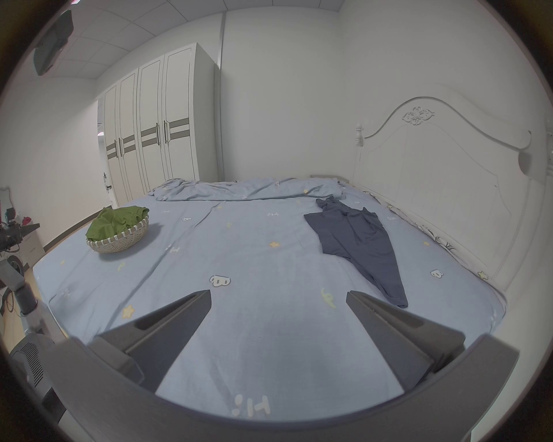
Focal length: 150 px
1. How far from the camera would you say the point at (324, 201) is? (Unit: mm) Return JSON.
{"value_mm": 775}
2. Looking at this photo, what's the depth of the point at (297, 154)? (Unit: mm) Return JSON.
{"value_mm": 1722}
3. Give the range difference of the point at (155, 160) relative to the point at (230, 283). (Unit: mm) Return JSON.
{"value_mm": 975}
